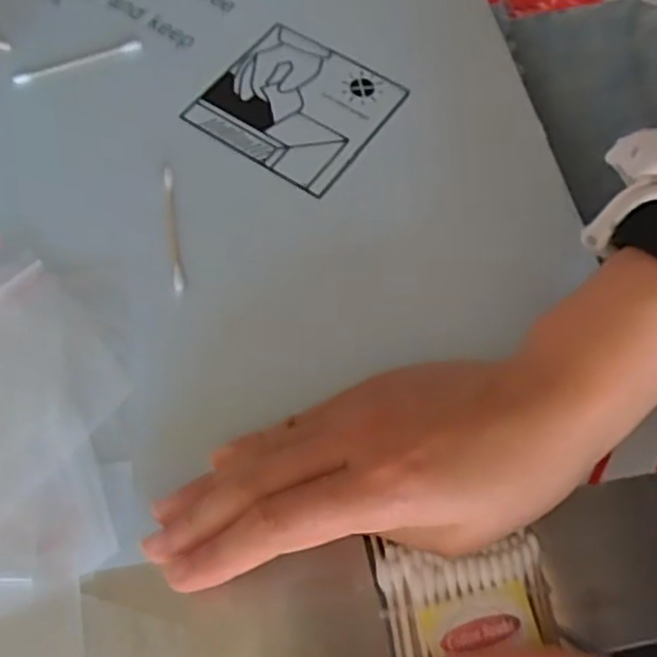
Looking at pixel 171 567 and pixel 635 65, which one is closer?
pixel 171 567

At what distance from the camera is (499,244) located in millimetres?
339

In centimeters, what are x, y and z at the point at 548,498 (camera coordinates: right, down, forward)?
(7.7, 5.9, 24.5)

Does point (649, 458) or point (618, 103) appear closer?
point (649, 458)

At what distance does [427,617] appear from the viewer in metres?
0.25

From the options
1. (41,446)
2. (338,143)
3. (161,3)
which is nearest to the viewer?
(41,446)

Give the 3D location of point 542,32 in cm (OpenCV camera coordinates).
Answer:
(12.8, -17.8, 42.3)

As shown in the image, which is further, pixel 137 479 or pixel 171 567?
pixel 137 479

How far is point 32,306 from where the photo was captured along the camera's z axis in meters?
0.31

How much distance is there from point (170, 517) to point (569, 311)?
16.8 cm

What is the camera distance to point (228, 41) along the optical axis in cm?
40.2

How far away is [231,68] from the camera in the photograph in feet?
1.29

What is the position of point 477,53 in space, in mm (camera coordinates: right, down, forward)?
(86, -160, 408)

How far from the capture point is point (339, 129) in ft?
1.21

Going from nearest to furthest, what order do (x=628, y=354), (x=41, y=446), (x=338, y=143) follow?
(x=628, y=354)
(x=41, y=446)
(x=338, y=143)

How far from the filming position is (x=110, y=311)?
0.32 m

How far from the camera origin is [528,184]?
35.1cm

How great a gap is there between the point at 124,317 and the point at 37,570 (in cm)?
11.1

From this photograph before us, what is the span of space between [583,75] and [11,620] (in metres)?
0.39

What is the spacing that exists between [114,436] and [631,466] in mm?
212

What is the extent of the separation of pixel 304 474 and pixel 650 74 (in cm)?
29.6

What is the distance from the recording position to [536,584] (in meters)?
0.26

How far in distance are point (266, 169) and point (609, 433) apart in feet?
0.69
